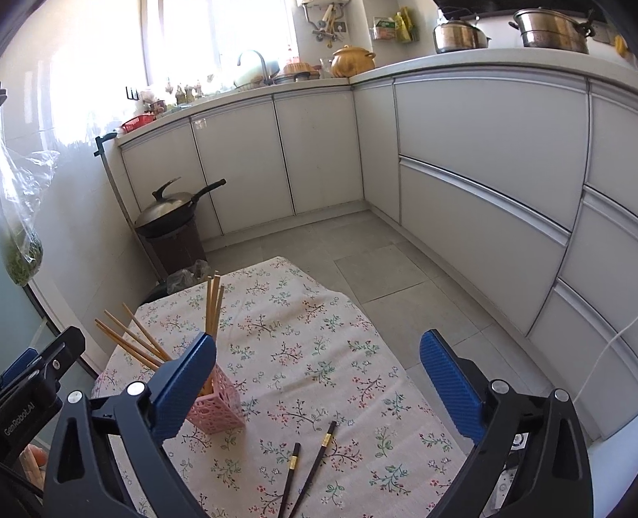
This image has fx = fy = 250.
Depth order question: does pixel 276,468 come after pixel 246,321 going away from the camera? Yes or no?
No.
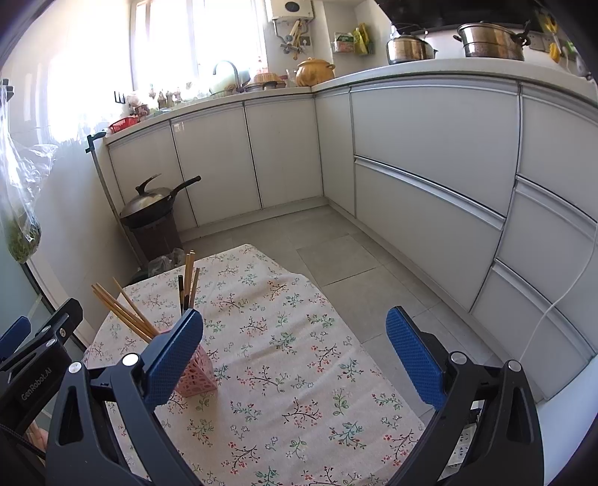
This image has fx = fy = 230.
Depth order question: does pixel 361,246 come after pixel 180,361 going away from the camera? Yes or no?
Yes.
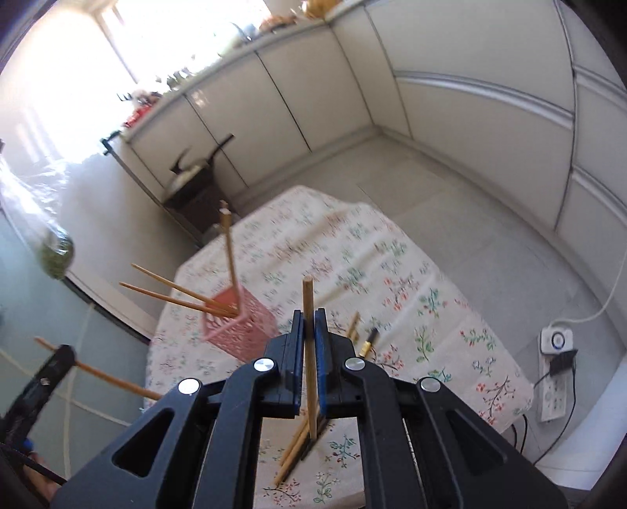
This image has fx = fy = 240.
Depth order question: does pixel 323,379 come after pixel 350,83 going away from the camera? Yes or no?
No.
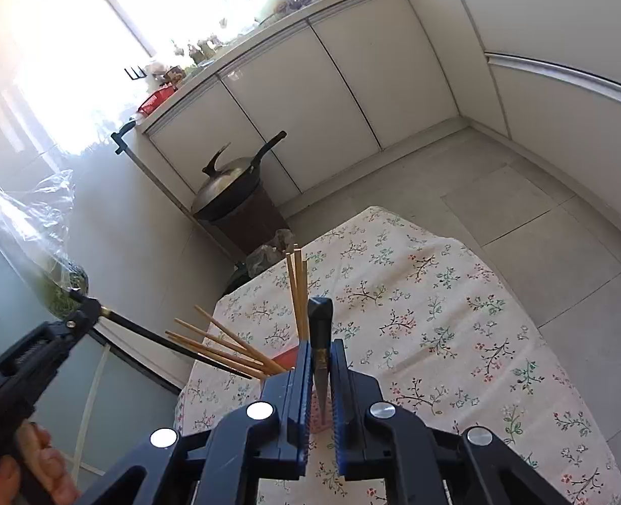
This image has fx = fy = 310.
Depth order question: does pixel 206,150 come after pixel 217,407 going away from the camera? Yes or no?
Yes.
